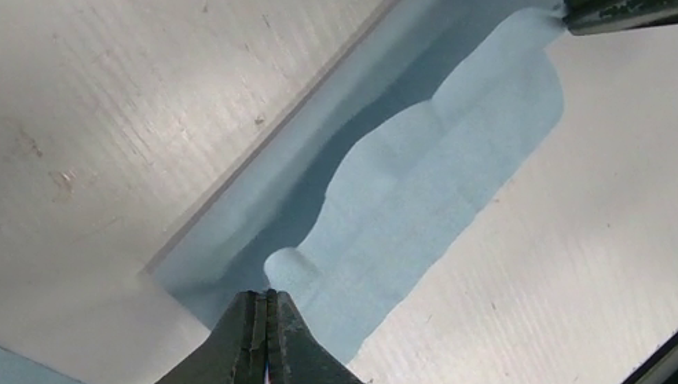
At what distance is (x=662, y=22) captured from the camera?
0.161 m

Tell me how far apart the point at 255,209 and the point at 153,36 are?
54mm

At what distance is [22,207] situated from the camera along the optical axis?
0.141 m

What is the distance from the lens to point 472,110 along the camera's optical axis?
19.6cm

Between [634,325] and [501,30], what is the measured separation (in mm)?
141

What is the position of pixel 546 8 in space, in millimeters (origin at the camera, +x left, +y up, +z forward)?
(-59, 52, 182)

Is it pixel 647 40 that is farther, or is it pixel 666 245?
pixel 666 245

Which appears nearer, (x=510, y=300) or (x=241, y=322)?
(x=241, y=322)

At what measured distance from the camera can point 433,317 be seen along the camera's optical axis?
0.667ft

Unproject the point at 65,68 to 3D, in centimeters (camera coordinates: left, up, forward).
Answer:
(6.7, 3.1, 14.2)

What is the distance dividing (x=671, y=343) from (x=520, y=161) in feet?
0.395

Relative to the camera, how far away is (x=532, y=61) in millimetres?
202

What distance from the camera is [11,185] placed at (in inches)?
5.50

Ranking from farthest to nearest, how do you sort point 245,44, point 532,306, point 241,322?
point 532,306 → point 245,44 → point 241,322

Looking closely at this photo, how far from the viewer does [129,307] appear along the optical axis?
0.157 meters

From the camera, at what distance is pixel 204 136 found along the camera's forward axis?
16.0 cm

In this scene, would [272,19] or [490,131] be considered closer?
[272,19]

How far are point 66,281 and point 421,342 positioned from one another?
11.6 centimetres

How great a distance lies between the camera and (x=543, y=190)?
0.217 metres

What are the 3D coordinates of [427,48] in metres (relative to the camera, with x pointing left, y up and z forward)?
(-0.025, 0.042, 0.184)

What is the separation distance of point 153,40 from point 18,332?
0.272 ft

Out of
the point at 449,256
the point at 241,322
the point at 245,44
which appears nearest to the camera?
the point at 241,322

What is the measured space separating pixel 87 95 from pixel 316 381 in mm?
99
